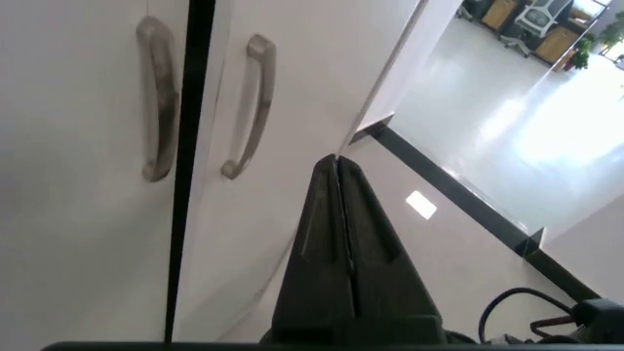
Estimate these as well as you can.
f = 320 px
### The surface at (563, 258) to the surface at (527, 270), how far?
17.0 centimeters

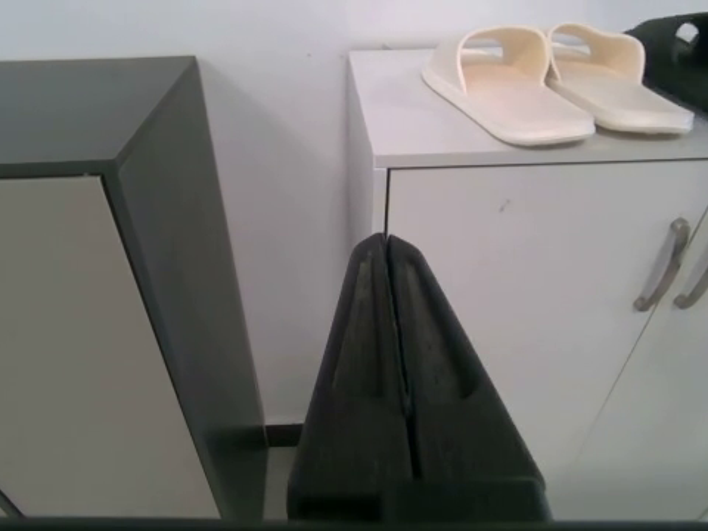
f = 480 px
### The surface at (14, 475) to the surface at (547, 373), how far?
57.3 centimeters

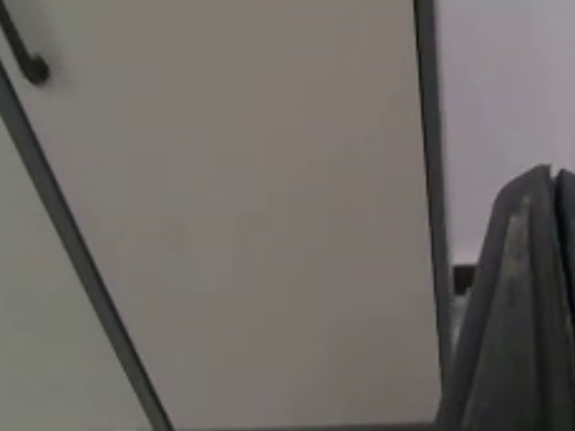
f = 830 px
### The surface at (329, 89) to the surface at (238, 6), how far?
6.6 centimeters

